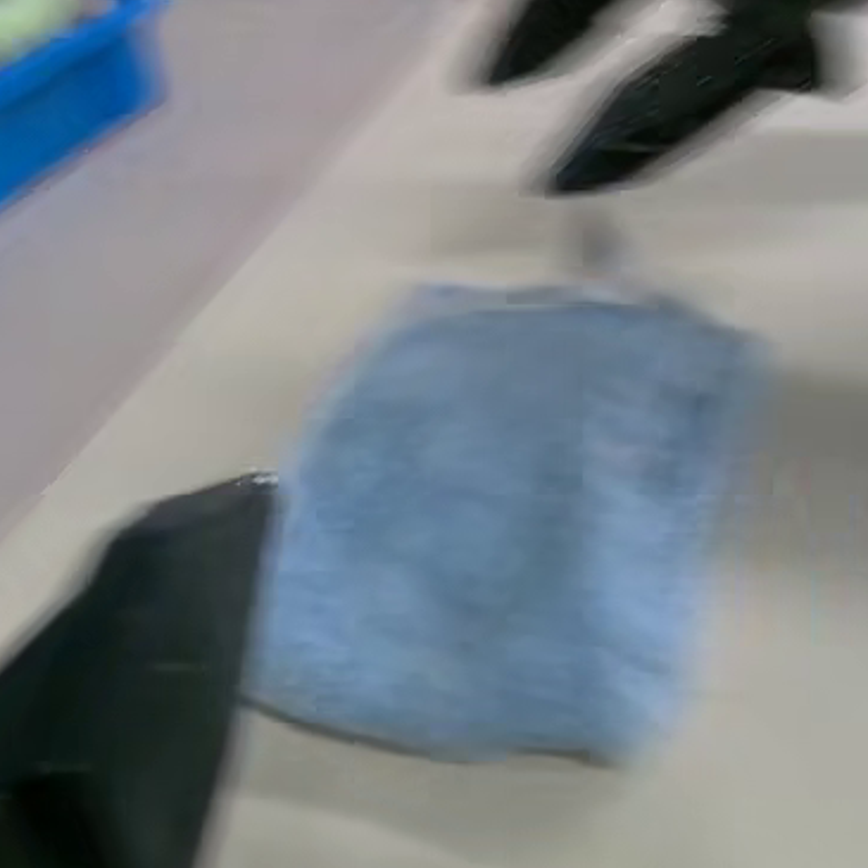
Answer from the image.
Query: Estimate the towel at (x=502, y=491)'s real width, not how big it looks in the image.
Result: Somewhere near 5 inches.
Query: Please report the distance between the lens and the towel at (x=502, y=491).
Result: Around 10 inches.
